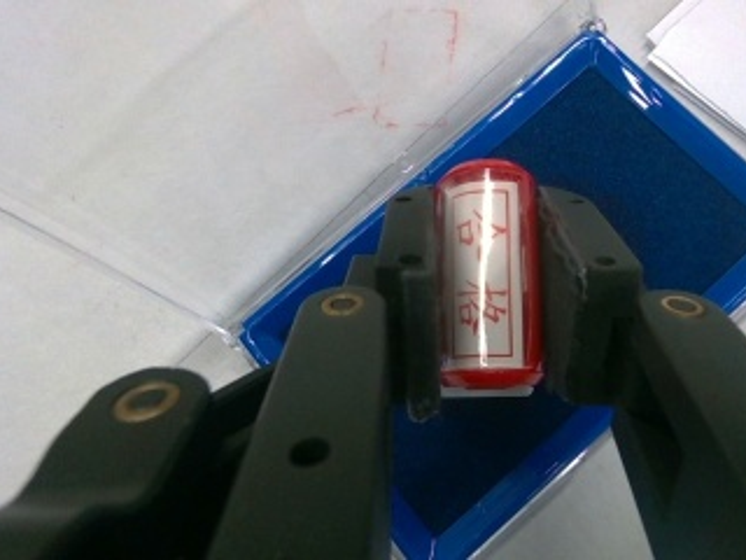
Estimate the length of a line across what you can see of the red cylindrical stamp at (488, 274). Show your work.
Physical size: about 4.8 cm
Edges: (485, 159), (492, 388)
Size in pixels = sqrt((492 - 485)^2 + (388 - 159)^2) = 229 px
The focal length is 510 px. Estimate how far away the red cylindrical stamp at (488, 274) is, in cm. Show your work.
Distance = focal length * physical size / size in pixels = 510 * 4.8 / 229 = 10.7 cm
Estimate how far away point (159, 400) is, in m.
0.063
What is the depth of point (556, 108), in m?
0.142
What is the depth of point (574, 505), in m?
0.135
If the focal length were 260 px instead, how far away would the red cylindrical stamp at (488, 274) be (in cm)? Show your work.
Distance = focal length * physical size / size in pixels = 260 * 4.8 / 229 = 5.4 cm
